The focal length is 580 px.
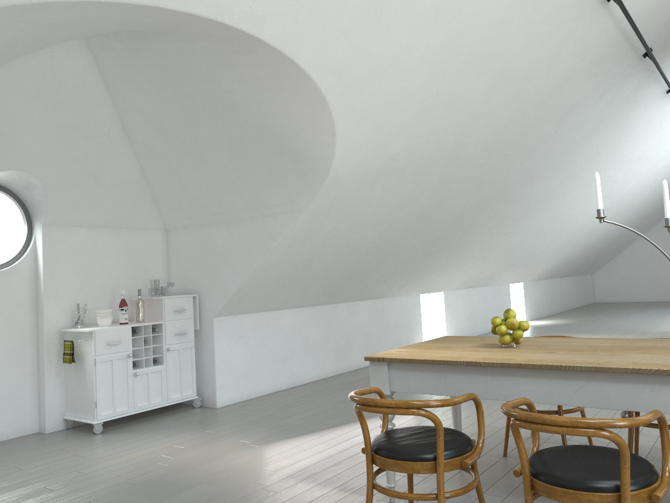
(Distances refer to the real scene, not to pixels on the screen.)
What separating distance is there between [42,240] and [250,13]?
3.34m

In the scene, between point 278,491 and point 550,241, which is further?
point 550,241

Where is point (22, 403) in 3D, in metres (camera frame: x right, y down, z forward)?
(-2.79, 1.51, 5.19)

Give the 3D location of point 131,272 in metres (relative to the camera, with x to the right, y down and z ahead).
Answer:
(-2.12, 0.40, 6.04)

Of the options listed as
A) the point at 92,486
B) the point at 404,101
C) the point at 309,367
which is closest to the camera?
the point at 92,486

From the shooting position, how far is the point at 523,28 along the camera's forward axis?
15.9ft

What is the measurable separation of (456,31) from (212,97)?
1.91 meters

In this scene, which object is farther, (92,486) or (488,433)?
(488,433)

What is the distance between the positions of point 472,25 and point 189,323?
3.88 metres

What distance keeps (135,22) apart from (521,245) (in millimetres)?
8710

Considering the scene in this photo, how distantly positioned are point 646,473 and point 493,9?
345cm

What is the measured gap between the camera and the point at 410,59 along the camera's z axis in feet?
14.2

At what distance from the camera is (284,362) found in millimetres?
6731

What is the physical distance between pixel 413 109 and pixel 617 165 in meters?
6.51

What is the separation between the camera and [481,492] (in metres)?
2.71

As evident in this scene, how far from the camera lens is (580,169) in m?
8.90

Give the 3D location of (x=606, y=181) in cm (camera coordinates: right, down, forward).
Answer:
(483, -94, 1031)

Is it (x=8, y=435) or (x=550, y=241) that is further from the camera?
(x=550, y=241)

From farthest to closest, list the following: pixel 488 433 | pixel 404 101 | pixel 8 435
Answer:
pixel 8 435 > pixel 404 101 > pixel 488 433

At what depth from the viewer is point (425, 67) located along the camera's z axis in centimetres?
450

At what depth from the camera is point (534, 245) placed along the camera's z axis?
11.2 m

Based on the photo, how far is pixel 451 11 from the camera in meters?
4.14

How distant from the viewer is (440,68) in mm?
4633
